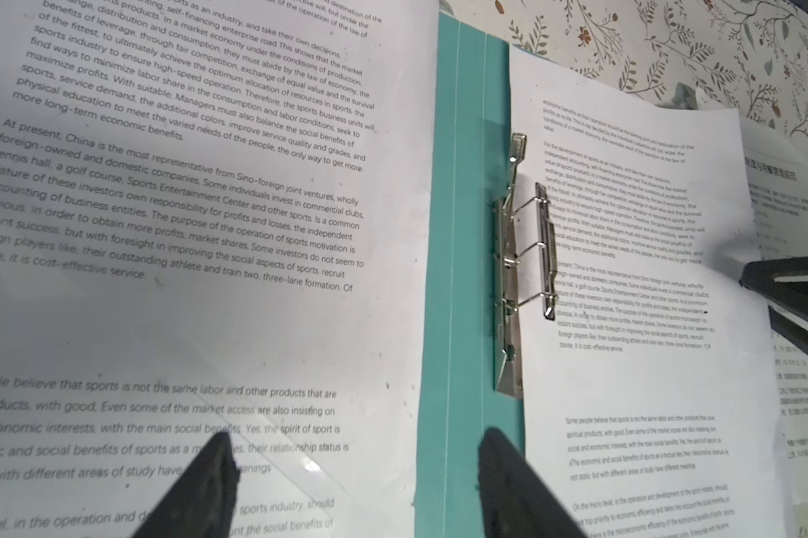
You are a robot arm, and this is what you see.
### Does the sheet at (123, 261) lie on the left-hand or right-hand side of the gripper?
Left.

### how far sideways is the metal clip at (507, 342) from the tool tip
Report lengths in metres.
0.081 metres right.

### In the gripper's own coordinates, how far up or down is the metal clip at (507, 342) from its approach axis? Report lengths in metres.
0.066 metres down.

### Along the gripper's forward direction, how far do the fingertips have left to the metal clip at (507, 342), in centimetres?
Around 10.6 centimetres.

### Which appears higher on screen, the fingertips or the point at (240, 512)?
The fingertips.

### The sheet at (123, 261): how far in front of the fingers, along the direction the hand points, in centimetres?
Around 7.4 centimetres.

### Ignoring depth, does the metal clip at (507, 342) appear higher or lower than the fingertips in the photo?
Higher.

